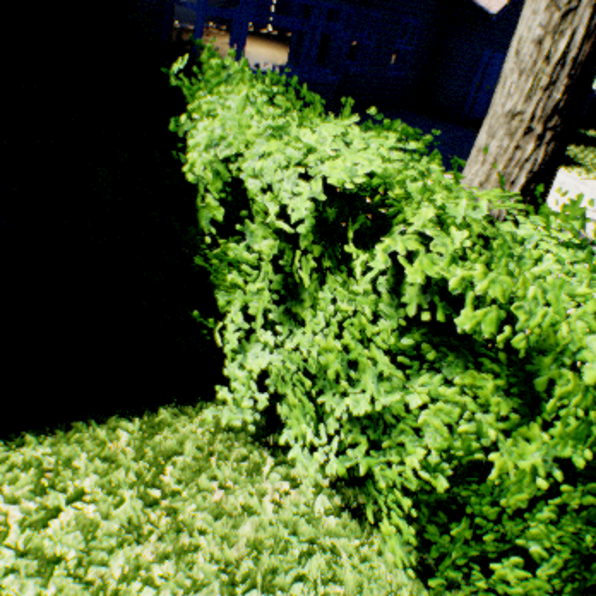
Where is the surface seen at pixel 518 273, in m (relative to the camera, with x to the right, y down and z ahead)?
(1.03, -0.12, 2.50)

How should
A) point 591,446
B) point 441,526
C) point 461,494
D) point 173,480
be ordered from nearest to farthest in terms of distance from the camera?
point 591,446 → point 461,494 → point 441,526 → point 173,480

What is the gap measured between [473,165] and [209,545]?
2850mm

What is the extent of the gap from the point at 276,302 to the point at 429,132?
10793 mm

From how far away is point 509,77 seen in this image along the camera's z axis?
3.21 m

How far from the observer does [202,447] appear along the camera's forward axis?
386cm

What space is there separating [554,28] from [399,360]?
2060 millimetres

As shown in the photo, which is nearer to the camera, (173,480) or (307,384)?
(307,384)

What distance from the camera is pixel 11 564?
3051 mm

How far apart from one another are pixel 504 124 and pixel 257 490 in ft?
9.31

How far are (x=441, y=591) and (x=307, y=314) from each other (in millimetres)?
1747

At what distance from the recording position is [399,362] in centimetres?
318

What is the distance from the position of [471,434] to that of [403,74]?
1538 centimetres

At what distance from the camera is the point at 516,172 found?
333 centimetres

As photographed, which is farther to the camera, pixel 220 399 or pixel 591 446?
pixel 220 399

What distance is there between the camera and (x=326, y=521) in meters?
3.61

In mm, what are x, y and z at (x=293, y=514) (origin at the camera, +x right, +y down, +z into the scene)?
(-14, 1376, 3628)

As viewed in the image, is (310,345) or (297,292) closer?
(310,345)

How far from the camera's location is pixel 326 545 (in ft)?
11.2

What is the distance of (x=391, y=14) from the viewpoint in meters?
14.4

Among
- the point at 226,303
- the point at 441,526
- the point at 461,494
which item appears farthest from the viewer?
the point at 226,303

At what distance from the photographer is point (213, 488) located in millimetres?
3626

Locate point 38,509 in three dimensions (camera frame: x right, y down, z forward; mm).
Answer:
(-1445, 1174, 3247)
